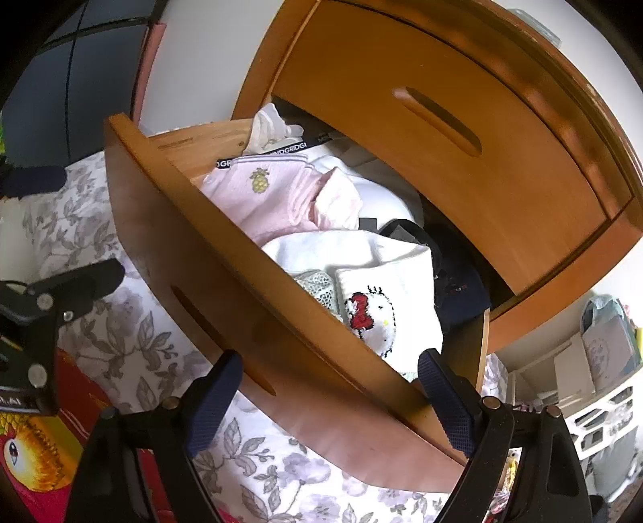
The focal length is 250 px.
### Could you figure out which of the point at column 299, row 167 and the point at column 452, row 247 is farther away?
the point at column 452, row 247

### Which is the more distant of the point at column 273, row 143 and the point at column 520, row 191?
the point at column 273, row 143

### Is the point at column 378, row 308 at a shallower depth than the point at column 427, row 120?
yes

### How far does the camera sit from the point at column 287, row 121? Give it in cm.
around 27.4 centimetres

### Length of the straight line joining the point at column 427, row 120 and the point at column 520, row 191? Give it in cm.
around 10.5 centimetres

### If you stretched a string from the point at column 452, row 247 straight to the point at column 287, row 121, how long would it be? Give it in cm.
around 26.6 centimetres

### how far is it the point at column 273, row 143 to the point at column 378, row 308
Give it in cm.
around 23.1 centimetres

